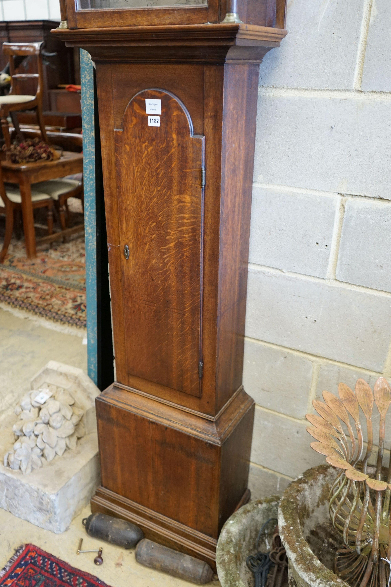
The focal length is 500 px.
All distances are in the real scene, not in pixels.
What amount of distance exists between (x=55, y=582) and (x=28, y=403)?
1.99 ft

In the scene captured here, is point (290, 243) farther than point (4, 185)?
No

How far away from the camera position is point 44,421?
1.80 metres

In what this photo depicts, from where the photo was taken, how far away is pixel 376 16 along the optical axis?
1077 millimetres

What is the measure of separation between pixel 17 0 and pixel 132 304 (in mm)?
6199

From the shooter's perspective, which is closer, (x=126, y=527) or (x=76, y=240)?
(x=126, y=527)

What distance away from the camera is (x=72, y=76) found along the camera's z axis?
6068 mm

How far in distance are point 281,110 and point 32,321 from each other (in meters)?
2.18

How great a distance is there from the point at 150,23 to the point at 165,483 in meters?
1.25

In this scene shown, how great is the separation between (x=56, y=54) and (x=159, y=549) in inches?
205

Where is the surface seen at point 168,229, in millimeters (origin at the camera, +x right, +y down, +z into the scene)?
(-67, -162, 1263)

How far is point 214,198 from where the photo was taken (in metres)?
1.17

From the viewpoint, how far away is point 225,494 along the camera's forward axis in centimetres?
152

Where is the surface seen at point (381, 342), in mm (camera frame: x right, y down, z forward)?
(484, 127, 1312)

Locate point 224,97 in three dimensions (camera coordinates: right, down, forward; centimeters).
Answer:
(6, -42, 107)

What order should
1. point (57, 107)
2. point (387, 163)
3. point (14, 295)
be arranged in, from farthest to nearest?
point (57, 107)
point (14, 295)
point (387, 163)

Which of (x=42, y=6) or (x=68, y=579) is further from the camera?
(x=42, y=6)

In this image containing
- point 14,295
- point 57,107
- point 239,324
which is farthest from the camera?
point 57,107

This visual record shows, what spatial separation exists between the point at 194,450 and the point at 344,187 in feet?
2.69

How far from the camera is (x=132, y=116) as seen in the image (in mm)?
1213

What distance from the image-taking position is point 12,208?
3.76 meters

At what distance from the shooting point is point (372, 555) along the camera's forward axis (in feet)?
3.45

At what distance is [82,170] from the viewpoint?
437 cm
